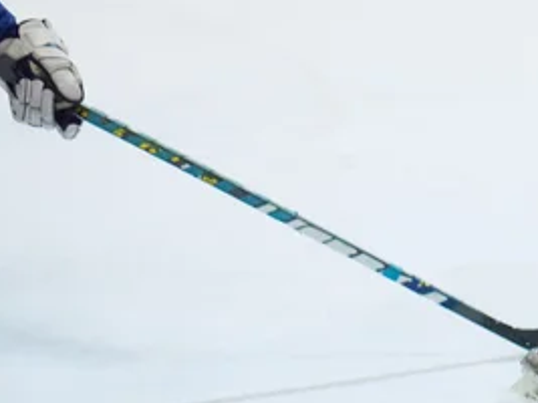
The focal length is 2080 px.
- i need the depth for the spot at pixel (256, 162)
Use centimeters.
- Its depth is about 548.2 centimeters.
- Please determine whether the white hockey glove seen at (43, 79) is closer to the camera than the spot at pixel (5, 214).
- Yes.
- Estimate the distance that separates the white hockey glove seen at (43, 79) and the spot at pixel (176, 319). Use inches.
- 24.5 inches or so.
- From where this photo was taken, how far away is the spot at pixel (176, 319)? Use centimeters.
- The camera is 460.0 centimeters from the spot at pixel (176, 319).
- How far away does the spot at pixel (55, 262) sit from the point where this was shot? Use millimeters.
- 4874 millimeters, roughly.
